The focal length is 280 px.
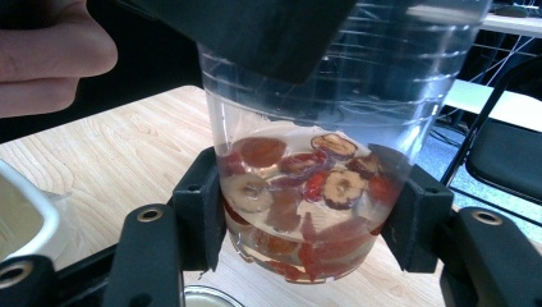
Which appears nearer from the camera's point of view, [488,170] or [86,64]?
[86,64]

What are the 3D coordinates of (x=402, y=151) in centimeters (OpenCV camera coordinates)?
(3.2, 0.0, 6.6)

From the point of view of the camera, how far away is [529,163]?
2.636 ft

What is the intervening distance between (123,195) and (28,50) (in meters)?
0.315

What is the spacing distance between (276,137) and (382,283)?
0.307m

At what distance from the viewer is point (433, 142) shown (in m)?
1.712

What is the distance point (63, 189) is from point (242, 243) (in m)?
0.425

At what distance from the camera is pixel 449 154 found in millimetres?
1616

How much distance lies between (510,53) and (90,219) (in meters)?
1.925

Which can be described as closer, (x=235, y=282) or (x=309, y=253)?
(x=309, y=253)

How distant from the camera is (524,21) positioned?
1086mm

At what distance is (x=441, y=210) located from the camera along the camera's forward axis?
0.071 meters

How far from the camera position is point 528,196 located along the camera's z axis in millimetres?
730

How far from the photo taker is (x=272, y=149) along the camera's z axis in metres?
0.066

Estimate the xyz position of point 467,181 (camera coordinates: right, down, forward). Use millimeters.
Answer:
(969, 138, 1359)

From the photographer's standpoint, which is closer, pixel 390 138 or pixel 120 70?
pixel 390 138

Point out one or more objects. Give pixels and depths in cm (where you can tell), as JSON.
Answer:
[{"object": "black chair", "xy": [505, 159], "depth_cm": 81.3}, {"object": "pale tub", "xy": [26, 218], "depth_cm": 20.1}, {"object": "clear plastic cup", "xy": [332, 128]}, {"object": "wooden table", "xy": [109, 154], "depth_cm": 46.7}]

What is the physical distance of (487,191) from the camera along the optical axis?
4.269ft
